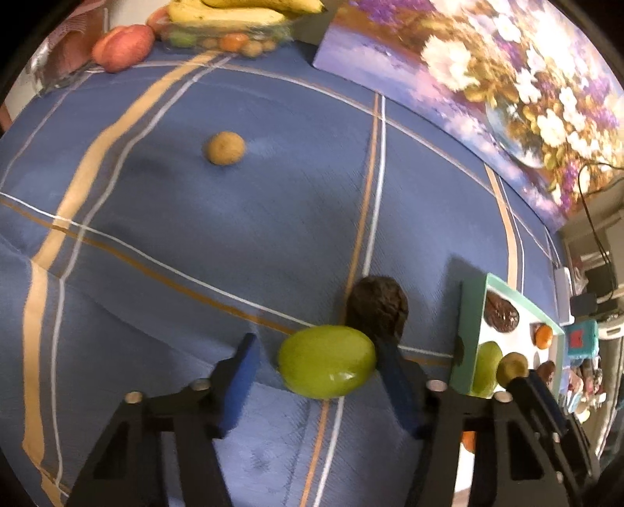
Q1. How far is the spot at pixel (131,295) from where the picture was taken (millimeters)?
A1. 110 mm

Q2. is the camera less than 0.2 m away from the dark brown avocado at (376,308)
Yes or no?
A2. yes

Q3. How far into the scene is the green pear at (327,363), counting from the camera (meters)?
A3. 0.101 m

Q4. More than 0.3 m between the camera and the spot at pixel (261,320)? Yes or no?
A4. no

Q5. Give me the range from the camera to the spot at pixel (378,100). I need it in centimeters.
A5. 22.9 cm

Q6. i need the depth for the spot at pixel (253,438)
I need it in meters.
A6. 0.112 m

